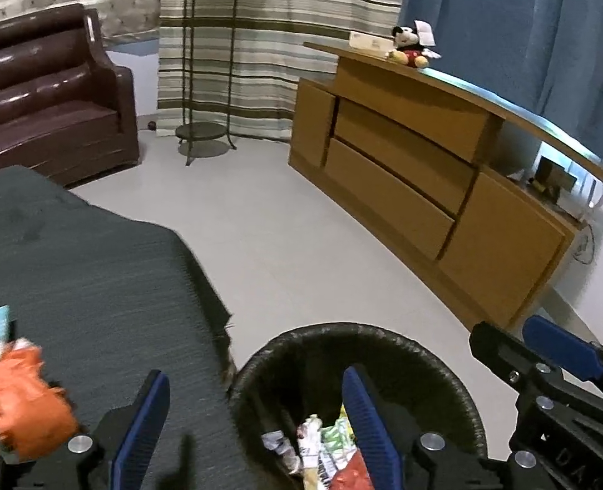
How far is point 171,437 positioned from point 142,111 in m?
2.150

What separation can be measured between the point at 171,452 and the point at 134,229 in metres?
0.175

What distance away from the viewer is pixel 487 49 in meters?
1.023

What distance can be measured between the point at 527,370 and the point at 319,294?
919mm

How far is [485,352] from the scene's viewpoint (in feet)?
0.415

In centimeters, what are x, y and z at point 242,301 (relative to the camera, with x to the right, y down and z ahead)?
(-16.6, 15.9, 95.4)

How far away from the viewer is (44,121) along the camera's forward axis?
1173 mm

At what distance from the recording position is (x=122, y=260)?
0.668 ft

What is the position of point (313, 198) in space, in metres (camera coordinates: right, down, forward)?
(0.053, -0.197, 1.454)

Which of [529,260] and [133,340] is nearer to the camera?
[133,340]

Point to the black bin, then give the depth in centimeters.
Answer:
(362, 340), 31.7 centimeters

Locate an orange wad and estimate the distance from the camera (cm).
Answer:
(31, 412), 8.6 cm

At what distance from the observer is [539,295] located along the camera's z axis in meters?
0.744

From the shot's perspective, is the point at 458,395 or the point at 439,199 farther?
the point at 439,199

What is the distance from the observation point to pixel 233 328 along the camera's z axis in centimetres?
87.2

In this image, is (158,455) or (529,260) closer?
(158,455)

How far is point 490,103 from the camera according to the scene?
692 mm

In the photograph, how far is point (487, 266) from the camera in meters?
0.856

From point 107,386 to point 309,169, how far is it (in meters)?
1.479

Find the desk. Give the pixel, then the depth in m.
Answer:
(28, 262), 0.189 m
